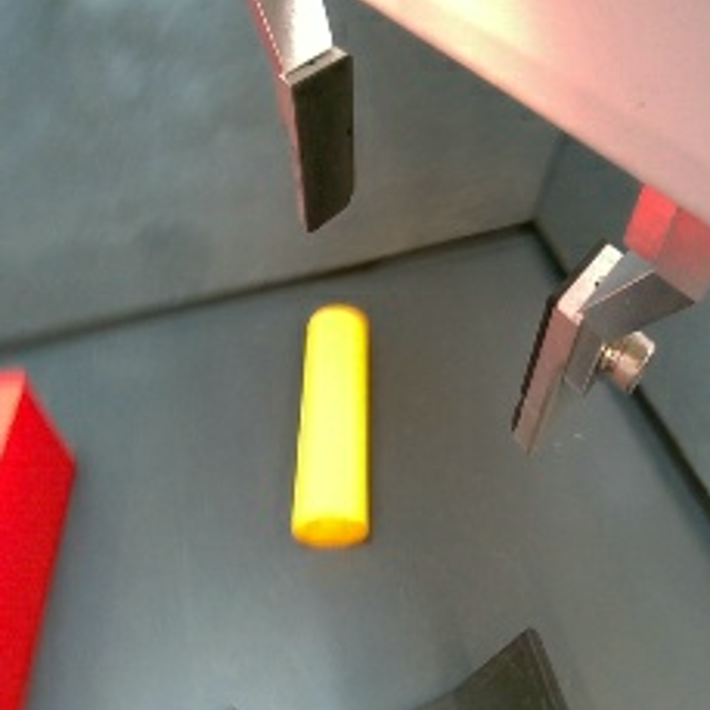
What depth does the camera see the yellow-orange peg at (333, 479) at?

22.0 cm

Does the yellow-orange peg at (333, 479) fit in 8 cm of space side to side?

yes

